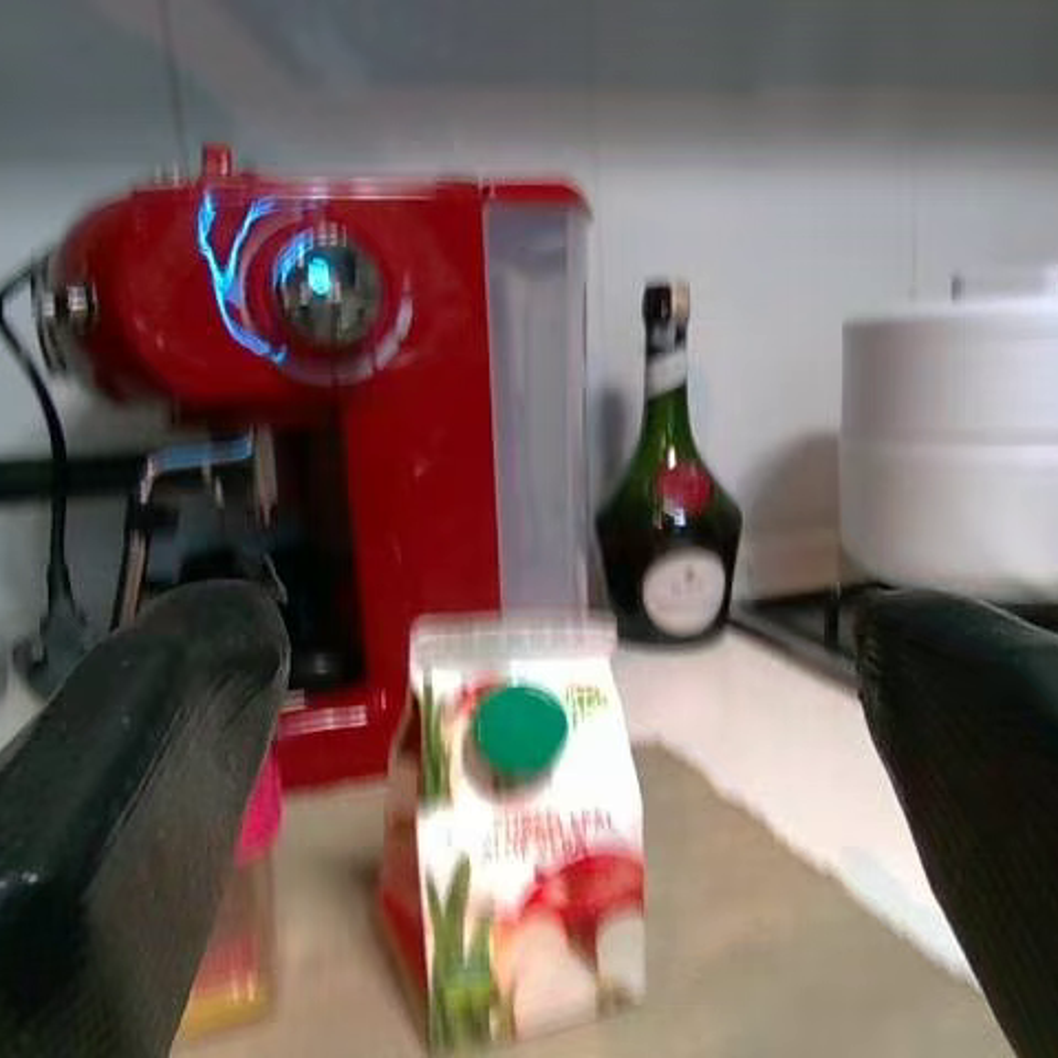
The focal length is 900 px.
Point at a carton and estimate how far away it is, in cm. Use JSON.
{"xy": [521, 849], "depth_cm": 26.4}
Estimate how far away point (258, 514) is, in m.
0.494
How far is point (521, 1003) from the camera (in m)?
0.262
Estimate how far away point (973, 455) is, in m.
0.517
